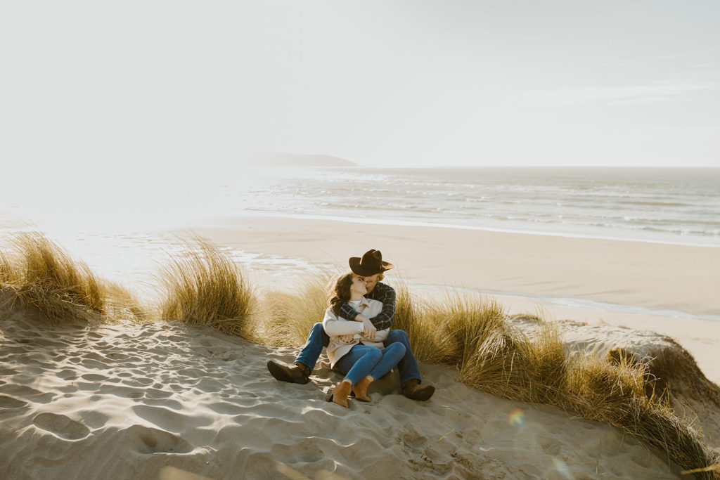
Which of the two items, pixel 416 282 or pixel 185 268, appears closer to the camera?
pixel 185 268

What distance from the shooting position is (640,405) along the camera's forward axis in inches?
166

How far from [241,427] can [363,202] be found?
1139 inches

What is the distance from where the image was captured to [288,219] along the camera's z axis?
70.1 feet

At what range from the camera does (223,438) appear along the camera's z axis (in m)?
3.12

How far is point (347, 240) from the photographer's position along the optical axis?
1617 centimetres

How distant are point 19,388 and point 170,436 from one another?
1160mm

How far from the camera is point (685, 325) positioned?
26.6 feet

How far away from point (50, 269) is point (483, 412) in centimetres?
441

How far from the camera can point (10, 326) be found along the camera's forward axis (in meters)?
4.37

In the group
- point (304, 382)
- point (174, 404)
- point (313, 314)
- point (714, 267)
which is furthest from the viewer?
point (714, 267)

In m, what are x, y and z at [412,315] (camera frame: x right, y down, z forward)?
(0.54, 0.77, 5.24)

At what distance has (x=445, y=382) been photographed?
4.61 meters

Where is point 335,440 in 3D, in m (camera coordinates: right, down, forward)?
(-0.16, 1.31, 3.33)

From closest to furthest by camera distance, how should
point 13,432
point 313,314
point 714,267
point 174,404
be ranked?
point 13,432 → point 174,404 → point 313,314 → point 714,267

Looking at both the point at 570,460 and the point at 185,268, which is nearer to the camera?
the point at 570,460

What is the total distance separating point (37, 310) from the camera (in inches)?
189

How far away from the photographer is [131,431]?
2.97 m

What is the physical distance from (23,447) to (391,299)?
276 centimetres

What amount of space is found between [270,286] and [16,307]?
15.0 ft

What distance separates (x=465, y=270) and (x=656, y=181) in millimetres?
71792

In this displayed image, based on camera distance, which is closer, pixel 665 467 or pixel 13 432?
pixel 13 432

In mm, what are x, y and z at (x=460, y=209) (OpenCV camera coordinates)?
(5593, -1688, 28562)
